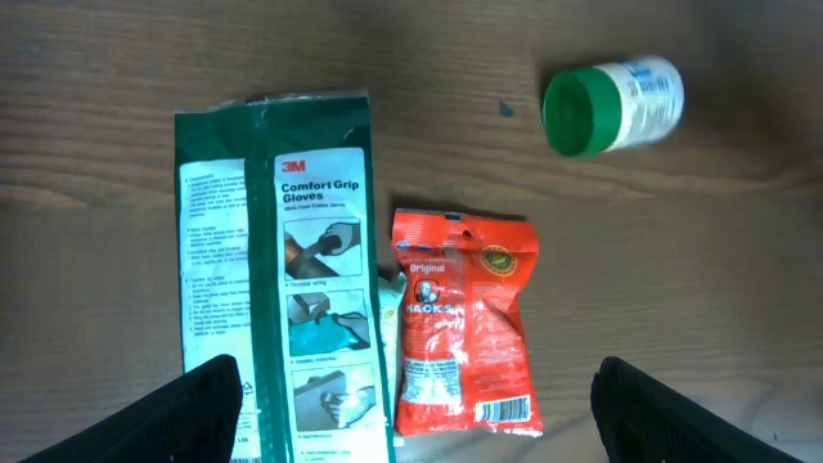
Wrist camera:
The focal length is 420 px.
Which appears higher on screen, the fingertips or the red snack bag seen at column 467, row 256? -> The red snack bag seen at column 467, row 256.
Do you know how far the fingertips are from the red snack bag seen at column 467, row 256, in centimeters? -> 21.0 centimeters.
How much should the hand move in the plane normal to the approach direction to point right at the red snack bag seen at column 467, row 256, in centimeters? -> 3.8 centimeters to the right; 7.6 centimeters down.
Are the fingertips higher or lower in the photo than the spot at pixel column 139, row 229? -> Lower.
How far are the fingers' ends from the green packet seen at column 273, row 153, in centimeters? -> 22.7 centimeters.
